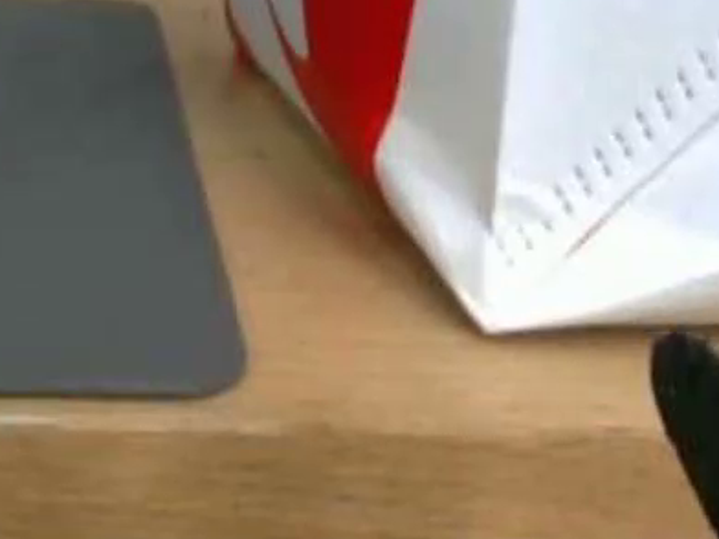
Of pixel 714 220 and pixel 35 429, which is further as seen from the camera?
pixel 714 220

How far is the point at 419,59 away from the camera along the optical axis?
0.207m

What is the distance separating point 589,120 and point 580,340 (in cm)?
3.5

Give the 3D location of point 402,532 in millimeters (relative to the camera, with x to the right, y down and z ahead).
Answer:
(7, 35, 163)

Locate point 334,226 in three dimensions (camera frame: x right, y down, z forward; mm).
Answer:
(-8, -8, 241)

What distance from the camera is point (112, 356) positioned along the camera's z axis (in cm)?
16.5

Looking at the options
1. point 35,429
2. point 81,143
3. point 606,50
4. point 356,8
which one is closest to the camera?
point 35,429

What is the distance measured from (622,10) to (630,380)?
0.180 ft

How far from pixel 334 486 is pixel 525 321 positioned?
0.199 ft

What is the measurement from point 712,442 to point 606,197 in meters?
0.082

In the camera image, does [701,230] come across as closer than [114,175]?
Yes

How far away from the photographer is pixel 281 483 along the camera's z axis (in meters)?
0.154

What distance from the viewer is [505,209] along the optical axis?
0.194 metres

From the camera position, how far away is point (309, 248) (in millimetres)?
226

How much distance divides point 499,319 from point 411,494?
4.7 cm

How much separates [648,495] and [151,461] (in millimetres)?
93

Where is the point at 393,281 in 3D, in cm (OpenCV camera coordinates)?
(0.7, 0.2, 21.4)

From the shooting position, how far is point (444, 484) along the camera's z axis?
16.3cm

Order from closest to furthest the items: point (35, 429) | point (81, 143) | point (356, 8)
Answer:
point (35, 429)
point (356, 8)
point (81, 143)

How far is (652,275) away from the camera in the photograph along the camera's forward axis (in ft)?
0.661

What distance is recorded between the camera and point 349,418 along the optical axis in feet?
0.525

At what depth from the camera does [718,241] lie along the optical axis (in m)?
0.203

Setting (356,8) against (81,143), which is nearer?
(356,8)
